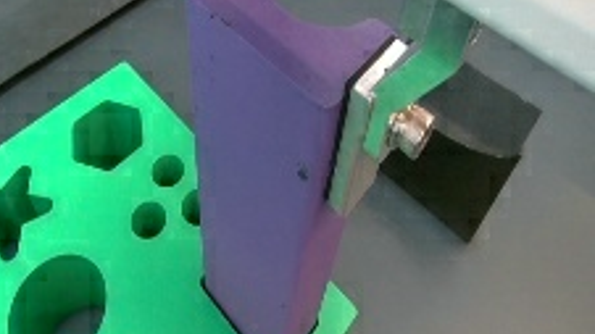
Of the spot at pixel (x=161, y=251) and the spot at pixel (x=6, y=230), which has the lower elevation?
the spot at pixel (x=6, y=230)

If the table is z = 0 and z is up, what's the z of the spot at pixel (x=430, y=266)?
0 mm

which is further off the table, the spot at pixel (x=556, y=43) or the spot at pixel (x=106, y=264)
the spot at pixel (x=556, y=43)

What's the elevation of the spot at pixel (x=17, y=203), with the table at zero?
34 mm

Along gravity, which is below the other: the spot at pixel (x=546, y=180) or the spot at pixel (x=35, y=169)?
the spot at pixel (x=546, y=180)

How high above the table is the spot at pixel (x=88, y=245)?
49 mm

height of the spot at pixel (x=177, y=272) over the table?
49 mm

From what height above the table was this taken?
257 mm

